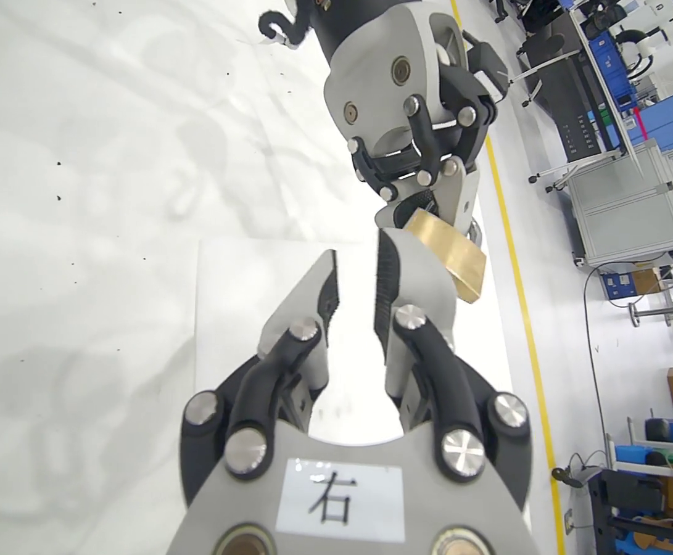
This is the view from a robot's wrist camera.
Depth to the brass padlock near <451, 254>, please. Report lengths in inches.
5.8 in
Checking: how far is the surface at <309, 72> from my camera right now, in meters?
0.326 m
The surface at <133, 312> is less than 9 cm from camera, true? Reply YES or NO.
NO
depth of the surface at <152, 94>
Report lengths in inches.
9.2 in
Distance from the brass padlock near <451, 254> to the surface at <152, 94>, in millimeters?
278 mm
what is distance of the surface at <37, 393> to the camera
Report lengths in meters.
0.175 m
